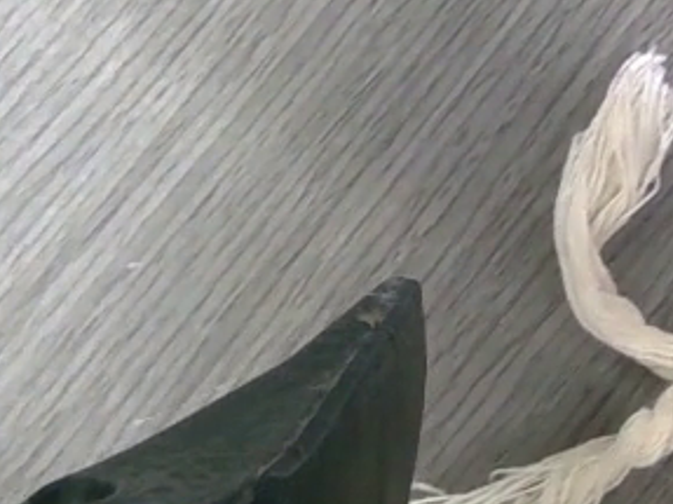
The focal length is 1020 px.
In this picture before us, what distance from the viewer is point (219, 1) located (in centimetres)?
17.4

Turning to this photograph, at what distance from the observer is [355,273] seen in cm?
18.1

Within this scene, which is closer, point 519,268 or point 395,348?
point 395,348

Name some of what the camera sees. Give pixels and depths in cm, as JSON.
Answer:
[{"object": "table", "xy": [64, 38], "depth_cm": 17.4}]

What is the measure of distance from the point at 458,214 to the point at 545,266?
1.9 centimetres

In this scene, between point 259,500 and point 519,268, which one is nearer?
point 259,500

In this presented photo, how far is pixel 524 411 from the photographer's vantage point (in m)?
0.185

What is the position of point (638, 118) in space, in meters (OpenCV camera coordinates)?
(0.053, -0.023, 0.171)

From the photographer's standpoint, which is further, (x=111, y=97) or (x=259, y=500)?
(x=111, y=97)

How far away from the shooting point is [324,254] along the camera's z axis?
0.180m

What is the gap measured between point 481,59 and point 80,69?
65 mm

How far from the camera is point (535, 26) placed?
0.175 meters

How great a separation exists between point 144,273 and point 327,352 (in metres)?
0.070

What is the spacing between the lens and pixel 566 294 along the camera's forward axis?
0.175 m

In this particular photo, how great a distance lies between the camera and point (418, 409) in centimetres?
14.3

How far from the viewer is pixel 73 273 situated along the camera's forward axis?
0.591 ft

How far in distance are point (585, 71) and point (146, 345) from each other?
0.089 metres

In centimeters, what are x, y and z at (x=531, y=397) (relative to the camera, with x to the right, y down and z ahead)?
(3.6, 2.7, 18.5)
